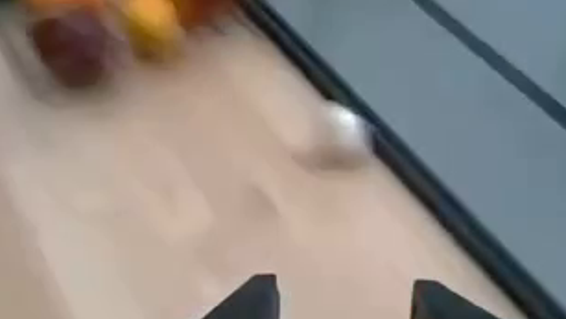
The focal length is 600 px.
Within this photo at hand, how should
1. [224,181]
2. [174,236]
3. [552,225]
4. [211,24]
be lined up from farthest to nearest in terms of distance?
[552,225], [211,24], [224,181], [174,236]

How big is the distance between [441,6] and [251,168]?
1839mm

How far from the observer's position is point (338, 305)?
0.462 metres

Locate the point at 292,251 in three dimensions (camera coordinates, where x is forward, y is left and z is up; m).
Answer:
(0.492, -0.008, -0.077)

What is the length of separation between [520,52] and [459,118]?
423 mm

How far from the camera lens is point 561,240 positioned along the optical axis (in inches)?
60.15

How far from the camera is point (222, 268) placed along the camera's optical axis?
18.84 inches

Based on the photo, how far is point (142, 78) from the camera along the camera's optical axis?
0.620 metres

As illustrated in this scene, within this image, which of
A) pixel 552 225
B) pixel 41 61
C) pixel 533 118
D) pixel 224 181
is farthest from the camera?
pixel 533 118

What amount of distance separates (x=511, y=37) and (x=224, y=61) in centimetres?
170.9

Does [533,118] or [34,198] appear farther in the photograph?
[533,118]

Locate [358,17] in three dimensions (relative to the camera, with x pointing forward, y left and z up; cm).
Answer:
(213.6, -26.8, 49.7)

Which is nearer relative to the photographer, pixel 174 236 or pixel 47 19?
pixel 174 236

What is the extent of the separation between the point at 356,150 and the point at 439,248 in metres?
0.113

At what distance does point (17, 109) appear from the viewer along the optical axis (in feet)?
1.914

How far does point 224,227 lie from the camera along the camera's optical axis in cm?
50.4

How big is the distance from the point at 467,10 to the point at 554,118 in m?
0.567

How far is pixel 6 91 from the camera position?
1.968 feet

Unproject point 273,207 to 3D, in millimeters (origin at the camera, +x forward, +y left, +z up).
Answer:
(520, 8, -43)

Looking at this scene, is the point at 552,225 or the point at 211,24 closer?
the point at 211,24

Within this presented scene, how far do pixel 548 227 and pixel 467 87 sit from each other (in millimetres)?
556

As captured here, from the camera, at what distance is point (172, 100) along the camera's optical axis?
0.600 m

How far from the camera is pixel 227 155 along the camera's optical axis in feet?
1.825
